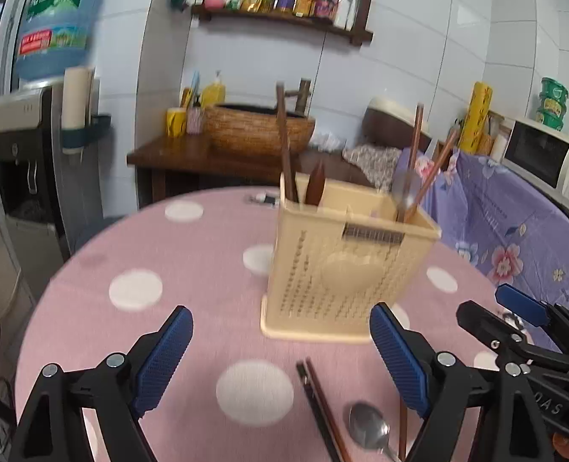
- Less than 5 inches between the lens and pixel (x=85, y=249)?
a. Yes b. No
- b
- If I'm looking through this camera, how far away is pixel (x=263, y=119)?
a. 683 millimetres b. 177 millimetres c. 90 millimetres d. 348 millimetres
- a
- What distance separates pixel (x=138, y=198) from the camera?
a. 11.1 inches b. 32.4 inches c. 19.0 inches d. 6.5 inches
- b
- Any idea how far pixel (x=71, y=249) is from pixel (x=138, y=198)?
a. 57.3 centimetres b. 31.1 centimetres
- b
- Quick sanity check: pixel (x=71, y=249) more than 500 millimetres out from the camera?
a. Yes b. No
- a
